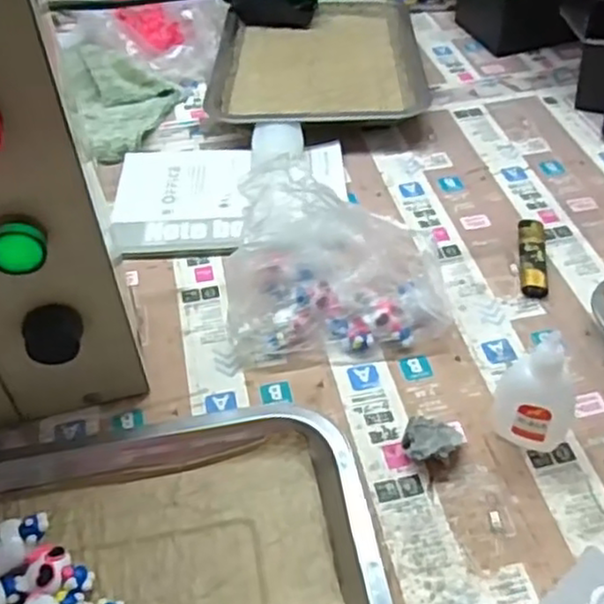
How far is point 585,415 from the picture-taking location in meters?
0.445

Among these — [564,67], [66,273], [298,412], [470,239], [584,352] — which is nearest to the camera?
[66,273]

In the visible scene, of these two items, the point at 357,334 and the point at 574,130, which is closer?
the point at 357,334

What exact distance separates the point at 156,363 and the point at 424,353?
182 millimetres

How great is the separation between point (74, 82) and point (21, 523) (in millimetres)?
479

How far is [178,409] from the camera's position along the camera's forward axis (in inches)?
17.86

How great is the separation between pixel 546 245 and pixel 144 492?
0.352 meters

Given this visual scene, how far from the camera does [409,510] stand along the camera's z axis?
0.400 meters

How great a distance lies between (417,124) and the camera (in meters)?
0.674

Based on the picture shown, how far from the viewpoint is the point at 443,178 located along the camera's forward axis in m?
0.616

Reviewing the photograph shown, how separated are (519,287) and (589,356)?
7.3cm

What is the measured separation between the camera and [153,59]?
0.733 m

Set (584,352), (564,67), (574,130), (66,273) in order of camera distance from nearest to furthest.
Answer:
1. (66,273)
2. (584,352)
3. (574,130)
4. (564,67)

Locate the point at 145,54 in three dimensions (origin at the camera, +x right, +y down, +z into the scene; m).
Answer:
(-0.164, -0.261, 0.745)

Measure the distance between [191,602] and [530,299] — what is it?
31.0cm

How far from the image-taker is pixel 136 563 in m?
0.381

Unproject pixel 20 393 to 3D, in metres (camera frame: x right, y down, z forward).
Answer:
(-0.170, 0.055, 0.432)

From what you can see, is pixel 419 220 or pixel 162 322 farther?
pixel 419 220

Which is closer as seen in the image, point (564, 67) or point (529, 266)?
point (529, 266)

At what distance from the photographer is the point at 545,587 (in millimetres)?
367

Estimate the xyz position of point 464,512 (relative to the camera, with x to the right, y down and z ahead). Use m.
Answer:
(0.092, 0.119, 0.397)

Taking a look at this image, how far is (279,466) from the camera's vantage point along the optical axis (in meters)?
0.415

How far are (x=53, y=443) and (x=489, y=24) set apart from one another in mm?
610
